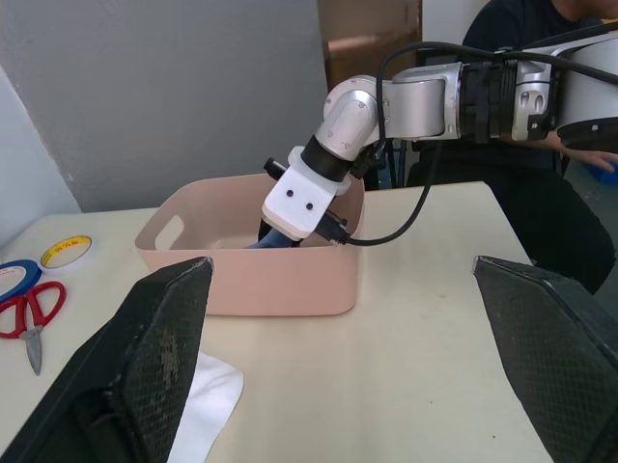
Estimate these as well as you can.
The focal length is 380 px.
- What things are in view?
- Pink bin, robot arm, scissors, tape rolls, white cloth item, table, person
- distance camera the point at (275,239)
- 36.0 cm
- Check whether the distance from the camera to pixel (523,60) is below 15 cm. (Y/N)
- N
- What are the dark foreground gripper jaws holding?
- The dark foreground jaws are open and holding nothing.
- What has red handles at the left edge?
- A pair of scissors
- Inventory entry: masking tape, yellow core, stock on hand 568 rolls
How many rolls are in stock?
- There are 568 rolls in stock.
